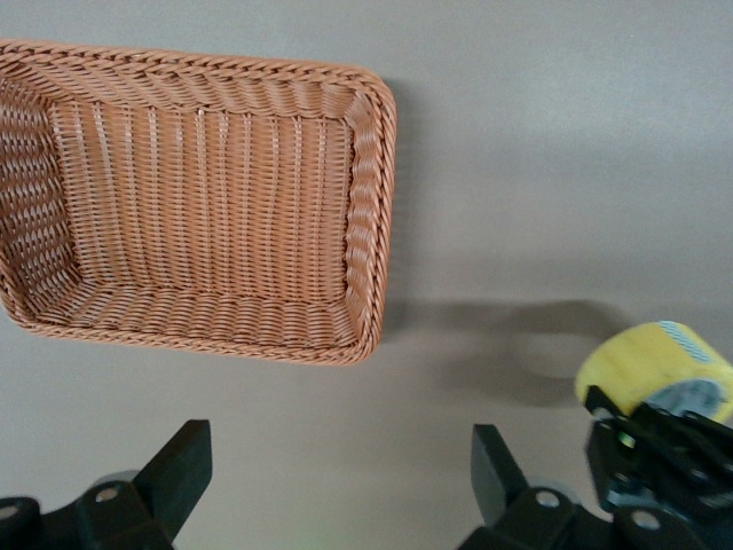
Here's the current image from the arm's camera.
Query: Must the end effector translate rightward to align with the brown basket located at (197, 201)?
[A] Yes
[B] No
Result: B
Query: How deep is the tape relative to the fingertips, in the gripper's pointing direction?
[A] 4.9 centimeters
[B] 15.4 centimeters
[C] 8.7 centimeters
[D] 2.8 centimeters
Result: B
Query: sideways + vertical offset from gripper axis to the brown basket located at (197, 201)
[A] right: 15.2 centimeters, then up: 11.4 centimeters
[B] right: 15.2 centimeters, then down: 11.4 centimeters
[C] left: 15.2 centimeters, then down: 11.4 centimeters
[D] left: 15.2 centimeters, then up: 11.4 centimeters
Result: D
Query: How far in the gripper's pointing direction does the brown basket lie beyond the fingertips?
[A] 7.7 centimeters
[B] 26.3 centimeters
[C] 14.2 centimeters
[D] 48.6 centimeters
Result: B
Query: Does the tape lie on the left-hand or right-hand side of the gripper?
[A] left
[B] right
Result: B
